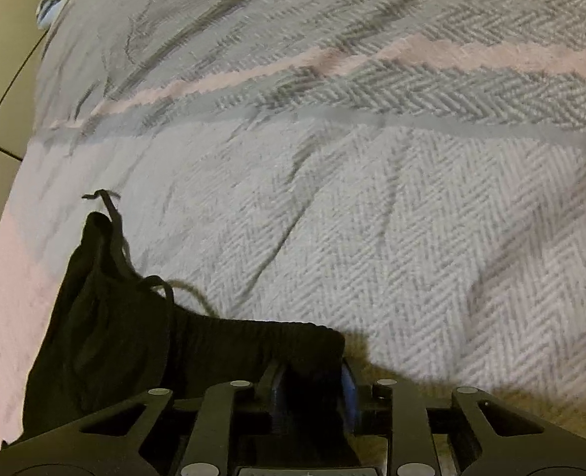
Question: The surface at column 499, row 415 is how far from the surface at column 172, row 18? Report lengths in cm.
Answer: About 57.7 cm.

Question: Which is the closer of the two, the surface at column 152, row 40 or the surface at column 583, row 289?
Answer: The surface at column 583, row 289.

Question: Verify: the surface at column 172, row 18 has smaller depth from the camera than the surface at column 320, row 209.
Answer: No.

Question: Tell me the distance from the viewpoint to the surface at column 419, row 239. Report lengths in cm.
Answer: About 16.2 cm.

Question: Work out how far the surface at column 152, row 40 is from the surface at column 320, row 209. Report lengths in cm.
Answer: About 44.9 cm.

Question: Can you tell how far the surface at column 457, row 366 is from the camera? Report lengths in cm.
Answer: About 13.1 cm.

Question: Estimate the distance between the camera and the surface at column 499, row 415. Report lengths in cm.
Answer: About 7.1 cm.

